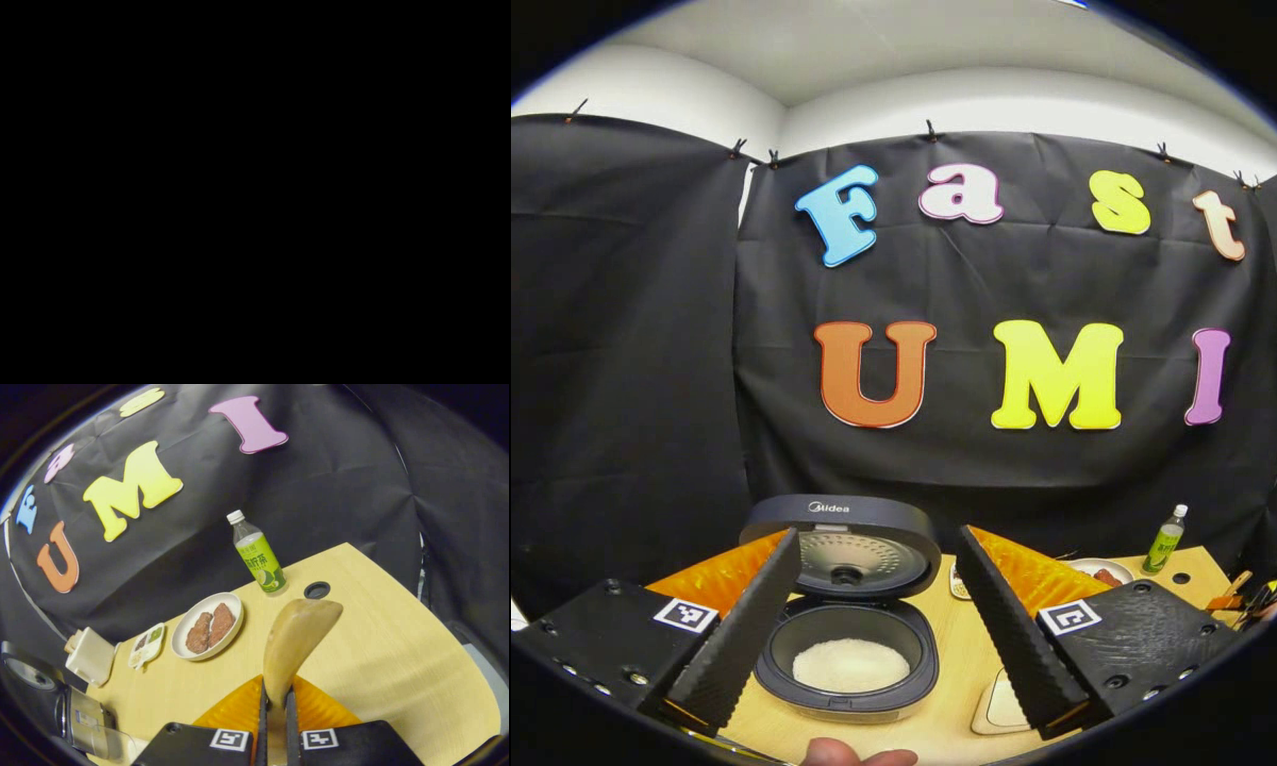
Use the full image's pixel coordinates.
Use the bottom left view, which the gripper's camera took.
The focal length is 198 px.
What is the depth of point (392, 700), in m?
0.172
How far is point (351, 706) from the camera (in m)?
0.192
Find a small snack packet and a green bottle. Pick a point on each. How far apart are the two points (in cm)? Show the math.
Small snack packet: pixel (146, 645), depth ≈ 49.2 cm
Green bottle: pixel (257, 555), depth ≈ 37.3 cm
Offset in the image plane ≈ 43.5 cm
Depth offset = 49.2 - 37.3 = 11.9 cm
Total distance = sqrt(offset in the image plane^2 + depth offset^2) = sqrt(43.5^2 + 11.9^2) = 45.1 cm
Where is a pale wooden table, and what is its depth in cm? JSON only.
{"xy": [395, 663], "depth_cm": 20.7}
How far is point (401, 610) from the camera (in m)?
0.262
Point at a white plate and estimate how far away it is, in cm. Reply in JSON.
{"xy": [207, 626], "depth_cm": 43.8}
